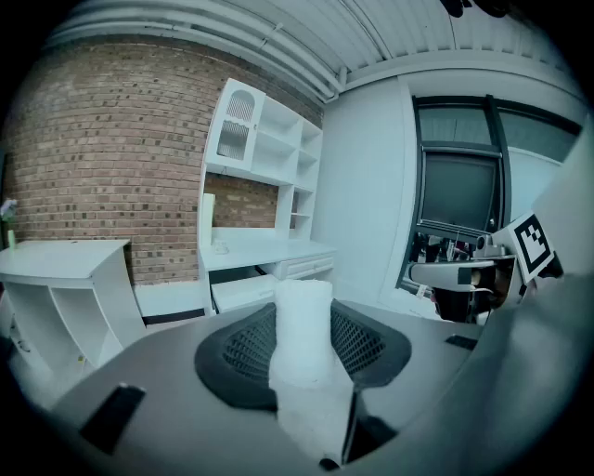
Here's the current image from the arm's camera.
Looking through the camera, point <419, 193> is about 104.2 cm away.
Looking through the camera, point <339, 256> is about 145.1 cm away.
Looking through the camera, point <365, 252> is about 126.7 cm away.
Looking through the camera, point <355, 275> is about 132.7 cm away.
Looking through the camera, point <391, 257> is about 110.7 cm away.
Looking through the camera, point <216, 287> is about 59.0 cm away.
